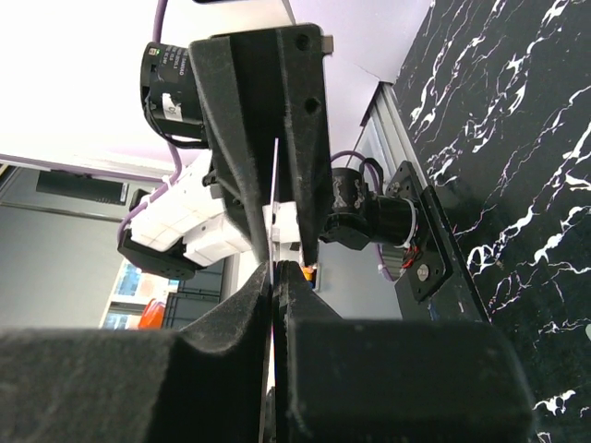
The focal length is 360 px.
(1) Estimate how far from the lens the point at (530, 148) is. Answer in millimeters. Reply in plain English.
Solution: The camera is 308 millimetres from the point at (530, 148).
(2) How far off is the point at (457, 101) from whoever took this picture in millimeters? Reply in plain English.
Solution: Looks like 422 millimetres.
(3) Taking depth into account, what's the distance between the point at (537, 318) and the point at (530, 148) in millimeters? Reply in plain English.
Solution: Around 142 millimetres.
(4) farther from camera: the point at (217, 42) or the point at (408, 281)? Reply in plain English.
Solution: The point at (408, 281) is more distant.
